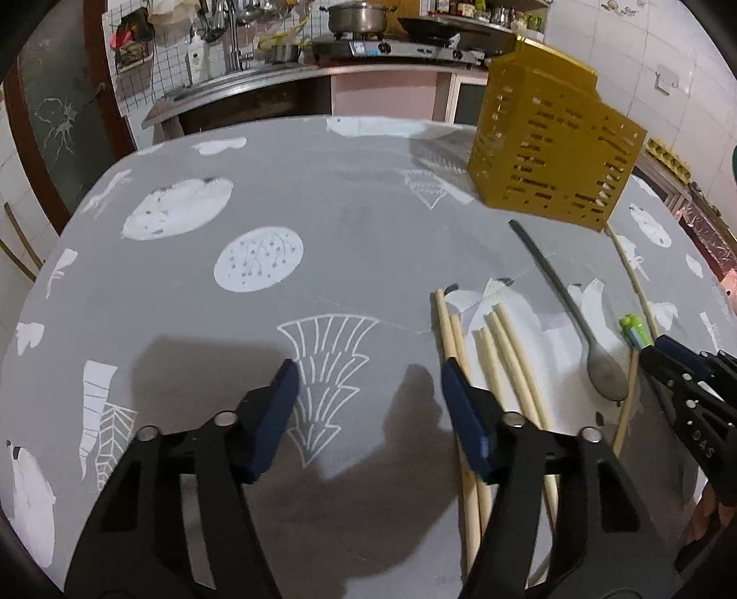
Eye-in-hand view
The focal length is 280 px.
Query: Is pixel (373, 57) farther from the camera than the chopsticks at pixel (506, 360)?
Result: Yes.
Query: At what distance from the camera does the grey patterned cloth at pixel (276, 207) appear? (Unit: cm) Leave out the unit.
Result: 20.8
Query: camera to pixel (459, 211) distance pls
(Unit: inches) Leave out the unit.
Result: 8.5
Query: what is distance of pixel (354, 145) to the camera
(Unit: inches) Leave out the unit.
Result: 10.8
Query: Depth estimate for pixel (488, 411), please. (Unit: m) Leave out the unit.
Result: 0.082
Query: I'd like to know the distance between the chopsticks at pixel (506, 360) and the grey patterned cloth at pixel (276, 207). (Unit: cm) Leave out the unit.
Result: 19.3
